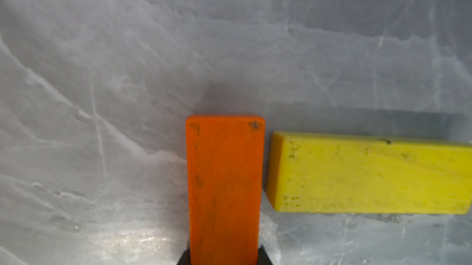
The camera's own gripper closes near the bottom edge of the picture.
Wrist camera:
fingertip distance (the flat yellow wooden block at <372, 176>): 0.07 meters
the flat orange wooden block at <224, 205> vert. offset from the tool axis, wrist cam: Up: 0.04 meters
